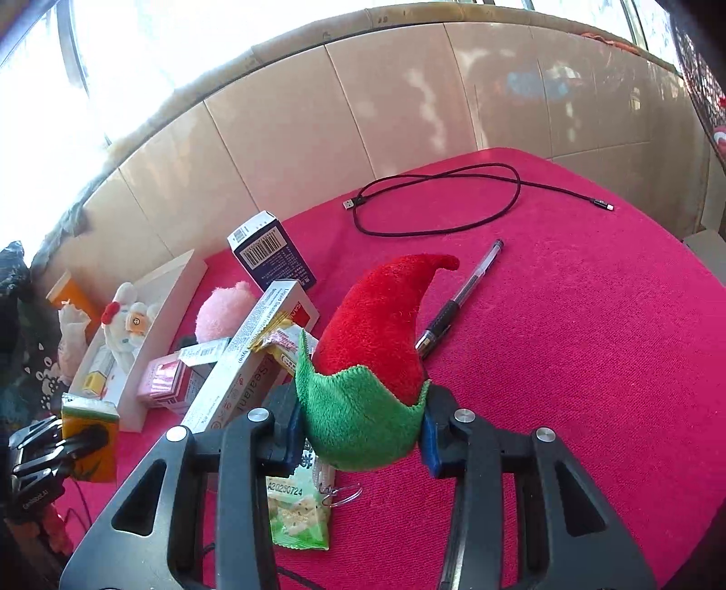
| direct distance the pen near 458,302–the red-and-green plush hat near 372,353 | 124 mm |
| the spot at pixel 582,284 range from camera | 165 mm |
| the green snack packet near 297,513 depth | 120 mm |
| line length the spot at pixel 582,284 to the green snack packet near 297,513 | 248 mm |
